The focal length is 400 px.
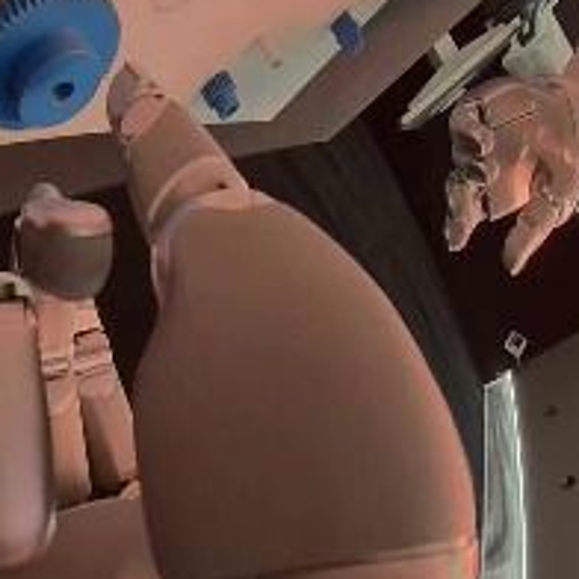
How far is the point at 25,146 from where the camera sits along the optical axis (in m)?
0.165

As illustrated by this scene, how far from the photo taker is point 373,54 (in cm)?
46.0

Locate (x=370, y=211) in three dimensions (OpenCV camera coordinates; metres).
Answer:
(0.419, -0.309, 2.049)

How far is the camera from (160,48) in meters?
0.177

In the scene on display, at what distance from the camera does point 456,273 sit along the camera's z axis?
2838 mm

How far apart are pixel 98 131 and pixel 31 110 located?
0.101 metres

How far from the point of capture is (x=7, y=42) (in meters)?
0.092

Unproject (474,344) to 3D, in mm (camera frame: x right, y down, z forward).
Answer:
(1343, 312, 2833)

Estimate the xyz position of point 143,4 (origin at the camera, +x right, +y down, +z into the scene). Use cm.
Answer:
(-5.5, -9.6, 14.2)

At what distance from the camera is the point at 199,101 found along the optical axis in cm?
25.4

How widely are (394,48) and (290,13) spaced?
1.051 feet

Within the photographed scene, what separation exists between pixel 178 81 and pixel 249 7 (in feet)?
0.178

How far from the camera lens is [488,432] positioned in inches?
97.56

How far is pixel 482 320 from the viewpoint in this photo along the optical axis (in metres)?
2.833

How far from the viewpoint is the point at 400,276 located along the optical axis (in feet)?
6.768
